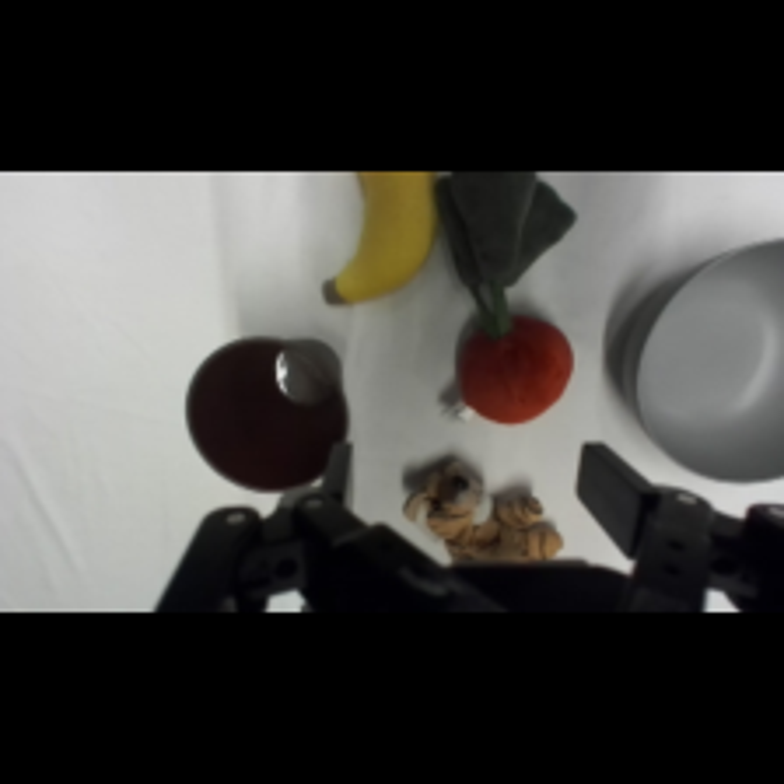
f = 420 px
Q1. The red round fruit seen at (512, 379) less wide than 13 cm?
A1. Yes.

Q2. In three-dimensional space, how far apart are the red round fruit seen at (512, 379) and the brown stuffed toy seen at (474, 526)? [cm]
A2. 13.3 cm.

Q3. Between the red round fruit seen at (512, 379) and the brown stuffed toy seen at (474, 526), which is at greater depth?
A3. The brown stuffed toy.

